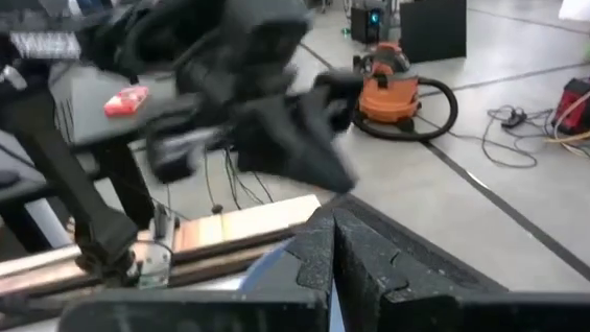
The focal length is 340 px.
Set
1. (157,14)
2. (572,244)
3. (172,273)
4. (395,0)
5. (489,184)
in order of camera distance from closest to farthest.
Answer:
(157,14), (172,273), (572,244), (489,184), (395,0)

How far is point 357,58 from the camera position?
2706 mm

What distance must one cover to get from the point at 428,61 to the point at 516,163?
185.0 cm

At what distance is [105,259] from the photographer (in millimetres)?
551

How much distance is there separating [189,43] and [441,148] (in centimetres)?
243.8

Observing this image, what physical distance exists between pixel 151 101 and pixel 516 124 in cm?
268.7

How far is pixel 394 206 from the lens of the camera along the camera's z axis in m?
1.976

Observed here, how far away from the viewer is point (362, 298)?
70 mm

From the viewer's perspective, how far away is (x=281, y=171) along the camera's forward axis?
0.233 metres

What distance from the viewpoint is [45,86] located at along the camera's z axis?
43.7cm

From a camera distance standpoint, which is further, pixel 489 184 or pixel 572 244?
pixel 489 184

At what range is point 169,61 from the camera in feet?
0.977

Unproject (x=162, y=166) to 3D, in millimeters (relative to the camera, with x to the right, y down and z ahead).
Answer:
(-81, 0, 208)

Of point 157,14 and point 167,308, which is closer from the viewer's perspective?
point 167,308

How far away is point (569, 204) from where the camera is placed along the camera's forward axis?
189.2cm

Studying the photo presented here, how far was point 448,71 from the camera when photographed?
352.3cm

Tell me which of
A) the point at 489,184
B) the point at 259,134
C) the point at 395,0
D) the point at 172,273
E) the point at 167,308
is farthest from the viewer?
the point at 395,0

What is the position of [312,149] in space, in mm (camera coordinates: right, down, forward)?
(12, -11, 231)

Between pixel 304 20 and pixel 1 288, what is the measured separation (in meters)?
0.759

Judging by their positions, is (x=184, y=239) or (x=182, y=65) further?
(x=184, y=239)

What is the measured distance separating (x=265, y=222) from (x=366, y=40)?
4.045m

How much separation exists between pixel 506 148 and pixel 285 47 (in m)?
2.618

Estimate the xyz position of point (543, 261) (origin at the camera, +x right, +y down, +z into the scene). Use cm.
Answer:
(118.6, 45.6, 158.6)
